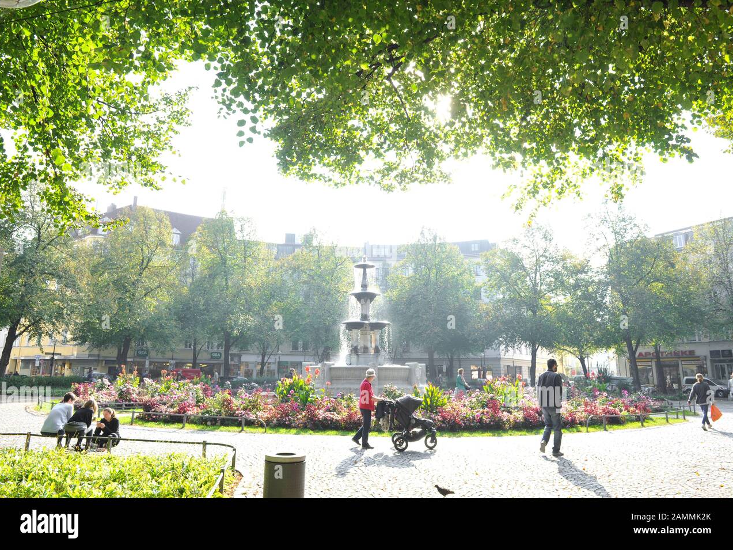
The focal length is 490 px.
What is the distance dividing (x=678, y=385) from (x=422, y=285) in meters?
25.1

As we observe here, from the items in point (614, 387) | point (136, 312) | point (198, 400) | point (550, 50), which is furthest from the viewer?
point (136, 312)

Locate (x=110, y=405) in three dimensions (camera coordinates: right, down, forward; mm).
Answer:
(-9543, 4860, 18404)

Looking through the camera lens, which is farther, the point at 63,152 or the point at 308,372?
the point at 308,372

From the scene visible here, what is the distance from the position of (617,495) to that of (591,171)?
29.9 ft

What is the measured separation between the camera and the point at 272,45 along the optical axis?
28.2 feet

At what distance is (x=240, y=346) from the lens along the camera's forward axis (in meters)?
51.8

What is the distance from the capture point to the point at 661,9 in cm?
697

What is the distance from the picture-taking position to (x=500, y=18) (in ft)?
27.7

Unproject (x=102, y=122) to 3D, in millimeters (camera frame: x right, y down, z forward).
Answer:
(-6509, -3763, 12168)

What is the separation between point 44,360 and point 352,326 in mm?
53783

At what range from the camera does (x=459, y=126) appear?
13.1 m

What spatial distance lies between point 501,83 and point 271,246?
187 ft

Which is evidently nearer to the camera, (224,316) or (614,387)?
(614,387)

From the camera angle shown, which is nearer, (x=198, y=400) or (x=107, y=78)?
(x=107, y=78)

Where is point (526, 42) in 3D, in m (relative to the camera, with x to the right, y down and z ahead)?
(3.10, -4.49, 9.57)

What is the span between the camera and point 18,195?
1170 centimetres

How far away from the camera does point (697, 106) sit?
34.4 feet

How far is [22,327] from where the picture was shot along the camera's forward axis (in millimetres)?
34175

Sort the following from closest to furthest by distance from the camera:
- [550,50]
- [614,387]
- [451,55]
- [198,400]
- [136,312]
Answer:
1. [550,50]
2. [451,55]
3. [198,400]
4. [614,387]
5. [136,312]

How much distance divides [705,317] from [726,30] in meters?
37.8

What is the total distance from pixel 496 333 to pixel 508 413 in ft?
106

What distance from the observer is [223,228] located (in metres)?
48.3
